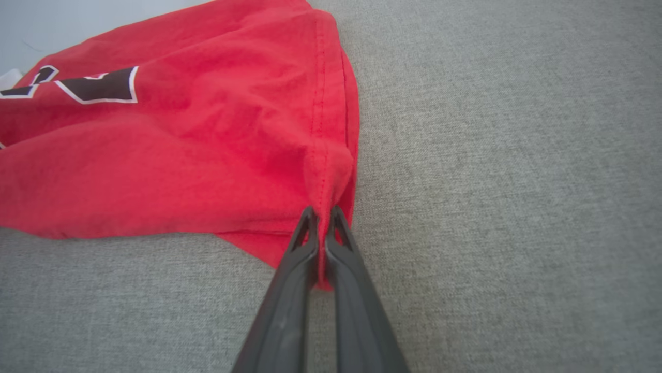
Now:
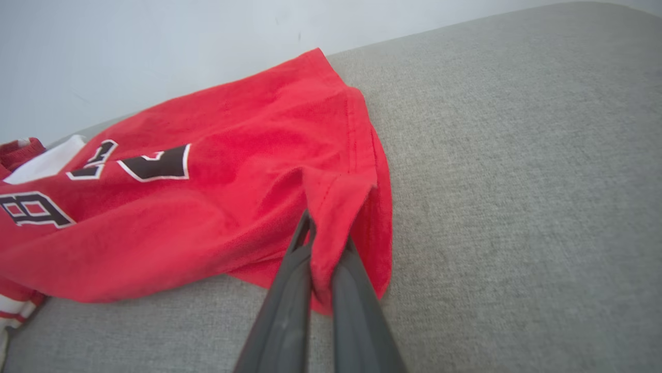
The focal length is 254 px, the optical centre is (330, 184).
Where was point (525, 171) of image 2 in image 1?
[496, 90]
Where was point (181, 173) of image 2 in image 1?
[128, 95]
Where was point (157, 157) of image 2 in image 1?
[99, 77]
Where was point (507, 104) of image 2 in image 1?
[484, 30]
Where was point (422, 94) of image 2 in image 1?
[397, 21]
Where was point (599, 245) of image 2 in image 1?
[565, 156]
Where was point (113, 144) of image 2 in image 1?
[53, 70]
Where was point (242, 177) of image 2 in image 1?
[198, 101]
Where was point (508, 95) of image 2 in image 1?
[485, 22]
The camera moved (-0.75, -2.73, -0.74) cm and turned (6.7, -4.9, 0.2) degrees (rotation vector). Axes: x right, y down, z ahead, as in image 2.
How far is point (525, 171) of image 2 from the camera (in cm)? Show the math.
In image 1: (496, 90)
Lens distortion: small
Without the rotation = (496, 90) rotated by (-6.7, 4.9, -0.2) degrees = (522, 117)
Shift in y = 117 - 171 = -54 px
Pixels from centre = 117 - 184 = -67 px
Depth = (focal length * move down - pixels from centre * move ahead) / shift = (254 * (-2.73) - (-67) * (-0.74)) / (-54) = (-693.42 - 49.58) / (-54) = -743 / (-54) = 13.8 cm
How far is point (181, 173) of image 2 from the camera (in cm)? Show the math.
In image 1: (128, 95)
Lens distortion: too large to triangulate
Depth by eye: about 17.6 cm
